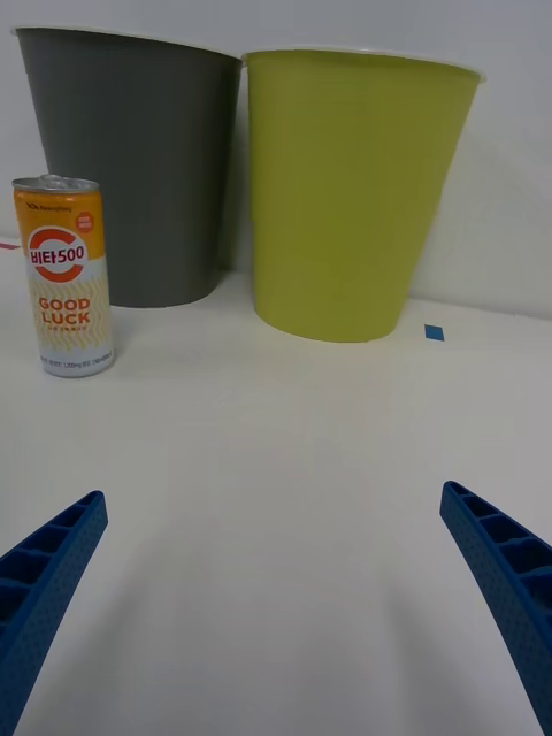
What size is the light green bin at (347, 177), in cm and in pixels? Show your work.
Real size ≈ 23.1 cm
Edge pixels: (363, 53), (363, 340)
Size in the image = 340 − 53 = 287 px
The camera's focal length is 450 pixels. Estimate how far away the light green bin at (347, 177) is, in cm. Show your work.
Distance from the camera = focal length × real size / size in the image = 450 × 23.1 / 287 = 36.2 cm
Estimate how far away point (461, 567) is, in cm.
21.9
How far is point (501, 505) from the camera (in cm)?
26.0
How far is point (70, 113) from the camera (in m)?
0.369
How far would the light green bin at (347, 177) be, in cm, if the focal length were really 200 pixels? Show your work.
Distance from the camera = focal length × real size / size in the image = 200 × 23.1 / 287 = 16.1 cm
